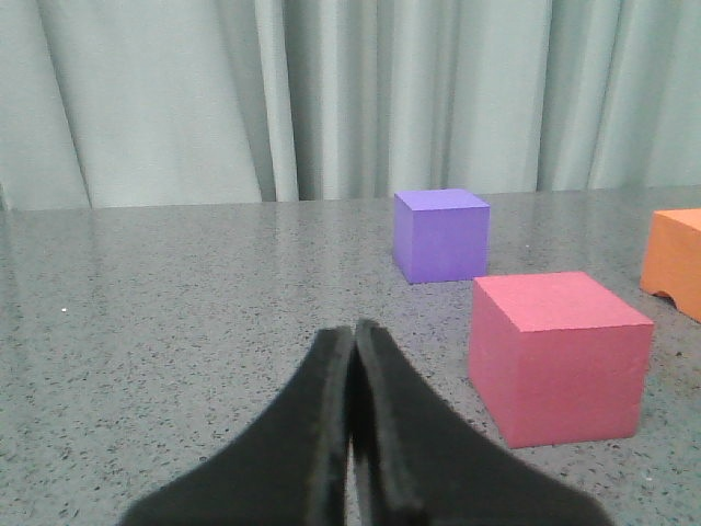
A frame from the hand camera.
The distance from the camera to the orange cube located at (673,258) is 14.6 inches.
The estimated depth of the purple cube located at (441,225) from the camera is 15.8 inches.
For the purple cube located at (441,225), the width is 3.0 inches.
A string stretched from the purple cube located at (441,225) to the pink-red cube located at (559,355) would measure 7.2 inches.
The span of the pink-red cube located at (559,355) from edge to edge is 3.4 inches.
